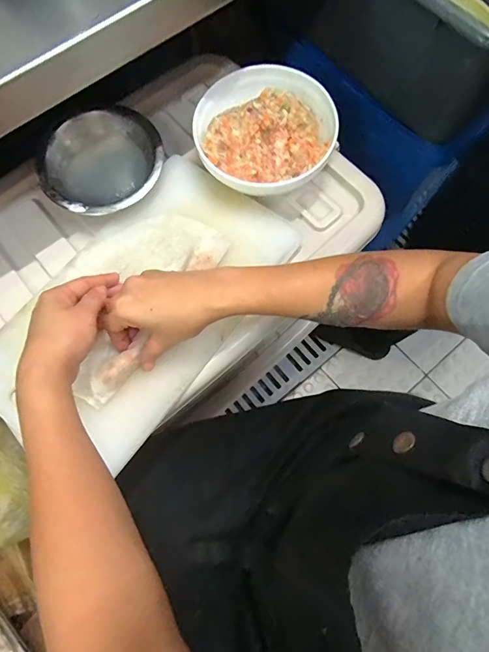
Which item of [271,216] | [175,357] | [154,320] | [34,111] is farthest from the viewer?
[34,111]

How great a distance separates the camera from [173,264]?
0.46m

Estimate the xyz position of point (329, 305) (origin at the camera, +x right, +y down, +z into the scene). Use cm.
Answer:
(7.7, -1.9, 35.3)

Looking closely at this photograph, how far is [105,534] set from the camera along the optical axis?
10.15 inches

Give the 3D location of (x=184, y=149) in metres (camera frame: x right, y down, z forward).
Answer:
(-0.081, -0.240, 0.530)

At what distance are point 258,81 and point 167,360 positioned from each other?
0.37 meters

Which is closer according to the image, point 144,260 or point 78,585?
point 78,585

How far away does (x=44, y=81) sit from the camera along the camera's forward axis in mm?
523

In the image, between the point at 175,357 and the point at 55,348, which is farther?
the point at 175,357

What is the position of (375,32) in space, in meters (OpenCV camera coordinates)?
(0.178, -0.399, 0.528)

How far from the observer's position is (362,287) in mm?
344

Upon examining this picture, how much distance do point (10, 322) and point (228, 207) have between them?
0.28m

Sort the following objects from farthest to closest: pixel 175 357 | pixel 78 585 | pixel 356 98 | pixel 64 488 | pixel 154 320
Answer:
pixel 356 98, pixel 175 357, pixel 154 320, pixel 64 488, pixel 78 585

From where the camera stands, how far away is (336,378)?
3.611 feet

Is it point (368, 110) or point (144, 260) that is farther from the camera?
point (368, 110)

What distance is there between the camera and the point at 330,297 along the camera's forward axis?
0.35 meters

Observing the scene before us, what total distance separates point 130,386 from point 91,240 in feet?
0.65

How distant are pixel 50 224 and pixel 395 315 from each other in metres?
0.42

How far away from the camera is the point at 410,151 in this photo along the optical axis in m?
0.67

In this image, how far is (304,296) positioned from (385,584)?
8.71 inches

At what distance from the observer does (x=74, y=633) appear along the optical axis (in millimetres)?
216

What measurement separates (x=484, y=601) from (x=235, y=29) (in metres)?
0.79

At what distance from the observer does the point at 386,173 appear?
28.91 inches
